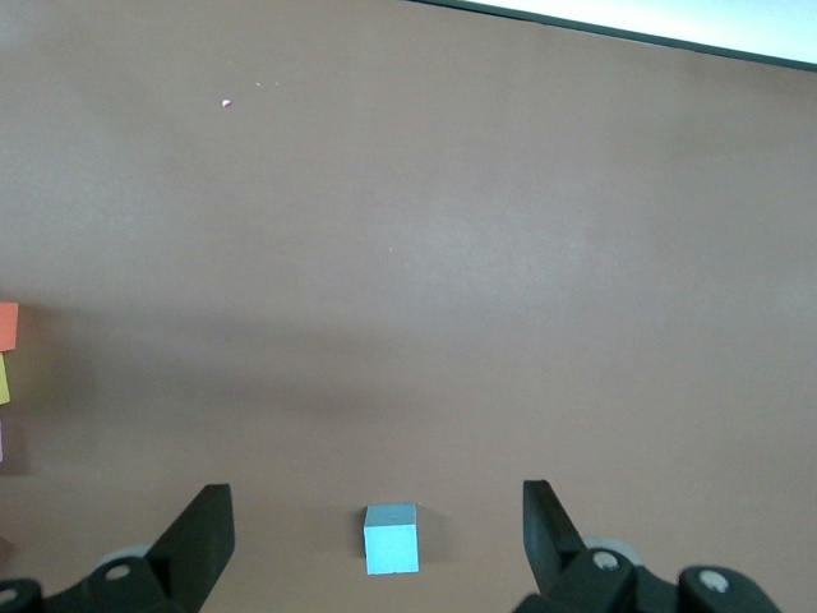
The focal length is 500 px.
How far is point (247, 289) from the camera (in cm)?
61.6
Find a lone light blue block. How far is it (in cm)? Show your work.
Pixel: (392, 538)
Edges: (363, 540), (417, 537)
Apparent size = √((417 - 363)² + (540 - 537)²) = 54 px
Actual size ≈ 6.4 cm
Distance = focal length × actual size / apparent size = 500 × 6.4 / 54 = 59.3 cm
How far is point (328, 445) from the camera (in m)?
0.627
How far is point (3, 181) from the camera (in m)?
0.607
